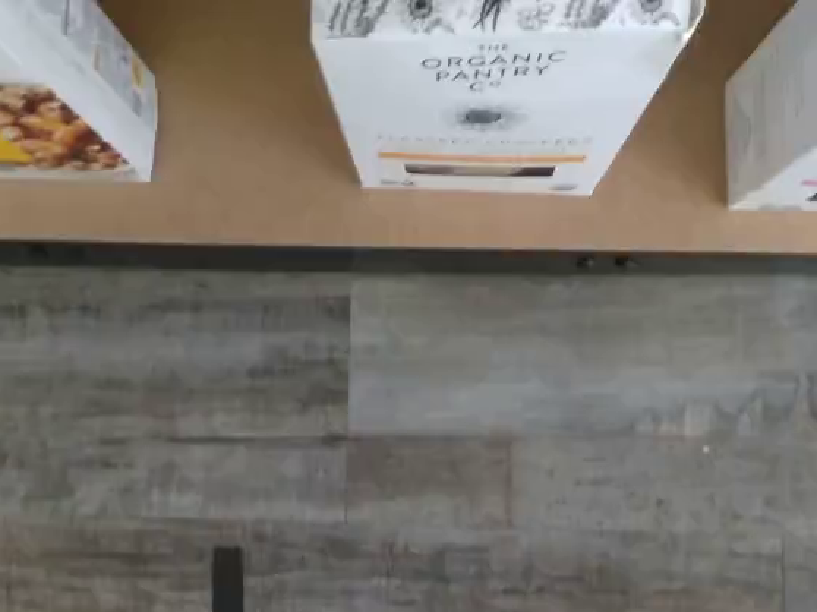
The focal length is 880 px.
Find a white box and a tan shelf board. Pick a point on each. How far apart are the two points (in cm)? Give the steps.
White box: at (495, 103), depth ≈ 33.3 cm
Tan shelf board: at (246, 183), depth ≈ 47.0 cm
Difference in the image plane ≈ 11.1 cm
Depth difference = 47.0 - 33.3 = 13.7 cm
Total distance = sqrt(difference in the image plane^2 + depth difference^2) = sqrt(11.1^2 + 13.7^2) = 17.6 cm
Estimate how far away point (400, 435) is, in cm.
52.5
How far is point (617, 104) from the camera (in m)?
0.332
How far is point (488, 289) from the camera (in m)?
0.528
